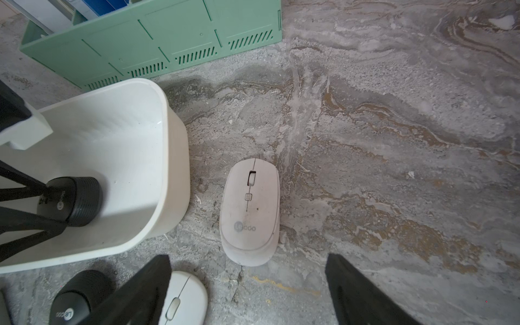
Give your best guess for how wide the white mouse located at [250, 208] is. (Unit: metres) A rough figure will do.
I'd put it at 0.06 m.

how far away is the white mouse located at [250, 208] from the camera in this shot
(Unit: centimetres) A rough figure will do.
It's 17 cm away.

